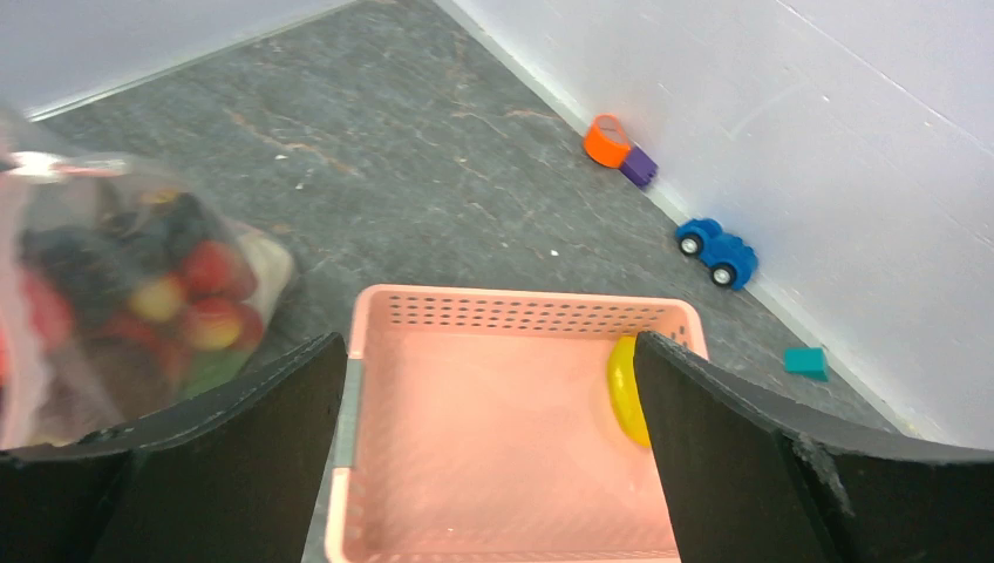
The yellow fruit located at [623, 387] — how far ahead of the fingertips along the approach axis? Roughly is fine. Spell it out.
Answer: Thirteen centimetres
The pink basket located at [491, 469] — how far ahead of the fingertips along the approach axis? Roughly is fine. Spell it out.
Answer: Seven centimetres
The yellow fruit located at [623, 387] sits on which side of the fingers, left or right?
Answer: Right
